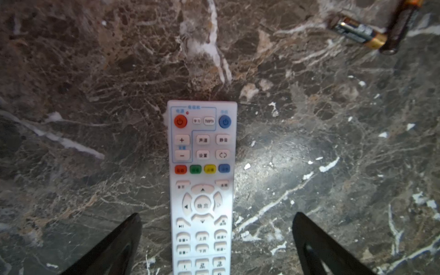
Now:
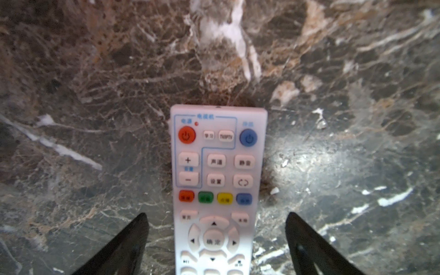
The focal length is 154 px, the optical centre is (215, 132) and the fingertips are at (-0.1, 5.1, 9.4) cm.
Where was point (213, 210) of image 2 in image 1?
[201, 179]
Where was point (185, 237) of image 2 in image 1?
[180, 204]
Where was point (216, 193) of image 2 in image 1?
[203, 165]
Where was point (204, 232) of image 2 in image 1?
[195, 199]
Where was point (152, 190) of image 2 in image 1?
[149, 173]
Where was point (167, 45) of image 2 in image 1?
[162, 57]
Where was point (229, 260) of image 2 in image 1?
[215, 221]
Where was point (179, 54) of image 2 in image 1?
[172, 64]
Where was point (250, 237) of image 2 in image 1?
[231, 200]
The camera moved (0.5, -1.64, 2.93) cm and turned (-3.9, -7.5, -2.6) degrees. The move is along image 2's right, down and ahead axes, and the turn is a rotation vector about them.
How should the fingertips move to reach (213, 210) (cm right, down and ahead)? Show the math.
Match in image 1: (201, 179)
Lens distortion: small
Without the rotation = (201, 179) rotated by (3.9, 7.5, 2.6) degrees = (219, 167)
Shift in y = 167 - 210 = -43 px
Pixels from centre = 167 - 132 = 35 px
Depth = (focal length * move down - pixels from centre * move ahead) / shift = (154 * (-1.64) - 35 * 2.93) / (-43) = (-252.56 - 102.55) / (-43) = -355.11 / (-43) = 8.3 cm
Right of the camera ~ -0.1 cm
Down from the camera ~ 3.9 cm
Offset = (right, down, depth) - fingertips = (-0.1, 3.9, 8.3) - (-0.1, 5.1, 9.4) = (0.0, -1.2, -1.1) cm
Between the fingers? maybe
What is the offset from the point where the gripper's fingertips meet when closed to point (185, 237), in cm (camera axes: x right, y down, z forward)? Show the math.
Match in image 1: (180, 204)
Lens distortion: small
Without the rotation = (180, 204) rotated by (3.9, 7.5, 2.6) degrees = (199, 189)
Shift in y = 189 - 237 = -48 px
Pixels from centre = 189 - 132 = 57 px
Depth = (focal length * move down - pixels from centre * move ahead) / shift = (154 * (-1.64) - 57 * 2.93) / (-48) = (-252.56 - 167.01) / (-48) = -419.57 / (-48) = 8.7 cm
Right of the camera ~ -1.7 cm
Down from the camera ~ 5.6 cm
Offset = (right, down, depth) - fingertips = (-1.7, 5.6, 8.7) - (-0.1, 5.1, 9.4) = (-1.6, 0.5, -0.7) cm
Between the fingers? yes
